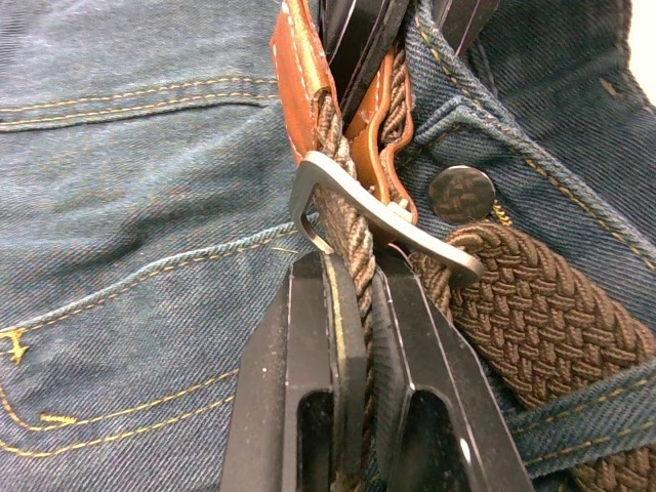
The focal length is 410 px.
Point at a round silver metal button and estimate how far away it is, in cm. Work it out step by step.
Pixel: (461, 192)
Edge pixels: (428, 195), (494, 195)
Span in pixels = 494 − 428 = 66 px
Actual span ≈ 1.4 cm
Distance = focal length × actual span ÷ span in pixels = 410 × 1.4 ÷ 66 = 8.7 cm
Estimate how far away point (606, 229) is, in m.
0.084
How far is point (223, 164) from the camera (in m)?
0.121
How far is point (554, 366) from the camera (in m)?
0.080
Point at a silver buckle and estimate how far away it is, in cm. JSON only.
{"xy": [318, 169], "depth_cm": 7.6}
